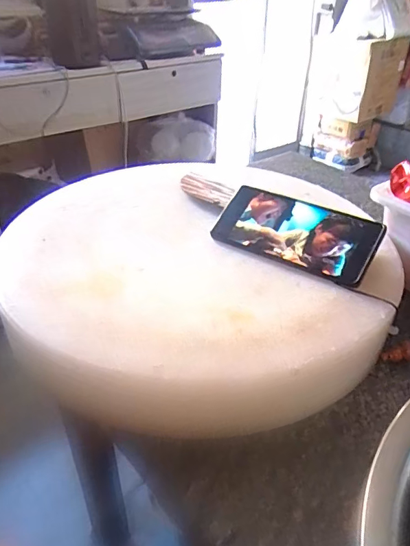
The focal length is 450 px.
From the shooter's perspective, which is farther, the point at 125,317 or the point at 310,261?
the point at 310,261

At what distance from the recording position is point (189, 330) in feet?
1.19

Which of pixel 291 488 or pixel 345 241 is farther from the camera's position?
pixel 345 241

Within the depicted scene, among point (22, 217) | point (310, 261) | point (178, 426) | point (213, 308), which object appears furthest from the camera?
point (22, 217)

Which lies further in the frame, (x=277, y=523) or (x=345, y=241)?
(x=345, y=241)

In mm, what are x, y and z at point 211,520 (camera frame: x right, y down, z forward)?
(5, 172, 307)

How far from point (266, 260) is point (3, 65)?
130.6cm

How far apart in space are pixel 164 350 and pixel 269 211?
0.664 feet

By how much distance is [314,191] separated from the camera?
23.13 inches

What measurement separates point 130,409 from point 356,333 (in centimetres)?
18.9

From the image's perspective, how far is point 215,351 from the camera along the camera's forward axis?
34.7 cm

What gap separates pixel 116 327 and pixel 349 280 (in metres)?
0.21

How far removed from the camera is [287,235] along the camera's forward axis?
0.46 metres

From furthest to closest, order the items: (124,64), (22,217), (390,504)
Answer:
1. (124,64)
2. (22,217)
3. (390,504)

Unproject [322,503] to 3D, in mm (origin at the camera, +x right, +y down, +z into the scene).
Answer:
(84, 166, 318)

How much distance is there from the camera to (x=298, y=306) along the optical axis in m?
0.39

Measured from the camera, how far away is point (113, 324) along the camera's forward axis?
376 millimetres

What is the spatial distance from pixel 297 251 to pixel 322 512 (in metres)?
0.23

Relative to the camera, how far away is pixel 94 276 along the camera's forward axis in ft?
1.41

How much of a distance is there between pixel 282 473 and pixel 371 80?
2.52 meters

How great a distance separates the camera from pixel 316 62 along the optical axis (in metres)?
2.33

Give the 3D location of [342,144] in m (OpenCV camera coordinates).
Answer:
(0.797, -0.745, 2.657)

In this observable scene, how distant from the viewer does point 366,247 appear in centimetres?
42.5
